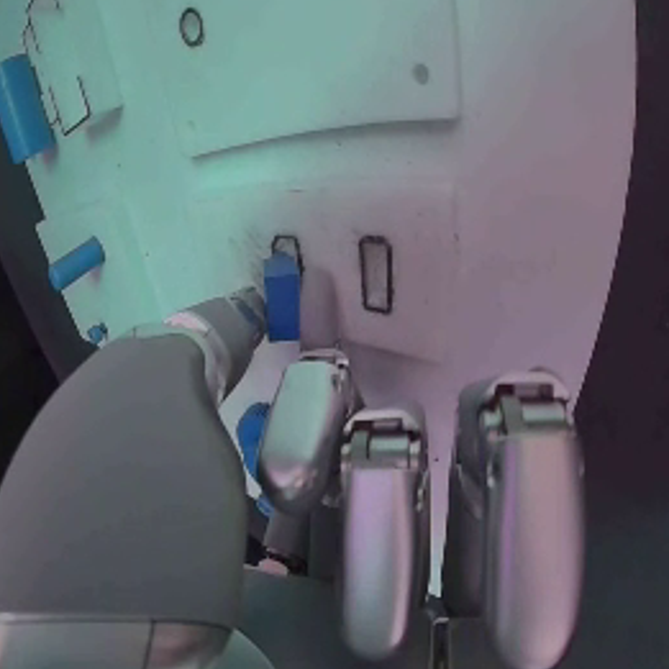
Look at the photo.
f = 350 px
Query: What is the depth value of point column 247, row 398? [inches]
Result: 8.5 in
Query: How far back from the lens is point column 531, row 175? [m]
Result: 0.103 m
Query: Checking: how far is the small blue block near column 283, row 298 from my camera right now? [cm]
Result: 13.9 cm
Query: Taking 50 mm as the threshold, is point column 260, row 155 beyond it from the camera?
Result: yes
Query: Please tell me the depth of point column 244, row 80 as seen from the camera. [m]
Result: 0.116 m
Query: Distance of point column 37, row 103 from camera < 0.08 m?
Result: no
